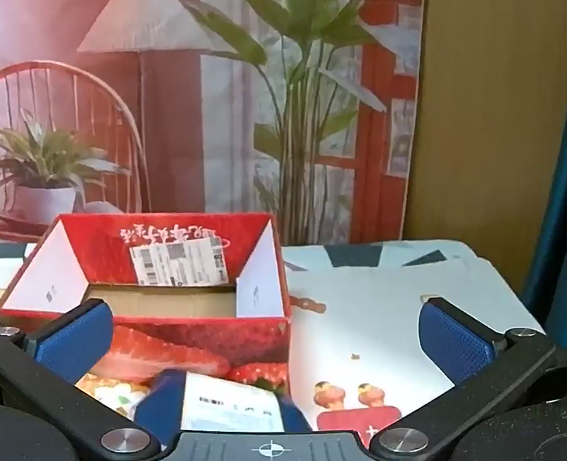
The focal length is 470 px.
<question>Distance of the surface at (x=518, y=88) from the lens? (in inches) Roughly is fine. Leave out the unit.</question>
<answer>29</answer>
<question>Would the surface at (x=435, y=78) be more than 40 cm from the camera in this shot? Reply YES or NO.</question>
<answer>YES.</answer>
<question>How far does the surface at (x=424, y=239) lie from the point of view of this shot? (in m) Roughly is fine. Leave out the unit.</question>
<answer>0.94</answer>
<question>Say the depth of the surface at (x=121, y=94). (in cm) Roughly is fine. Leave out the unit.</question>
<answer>79</answer>
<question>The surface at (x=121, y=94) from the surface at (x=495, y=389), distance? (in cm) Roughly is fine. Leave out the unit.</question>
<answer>84</answer>
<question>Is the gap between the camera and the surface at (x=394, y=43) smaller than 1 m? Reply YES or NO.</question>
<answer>YES.</answer>
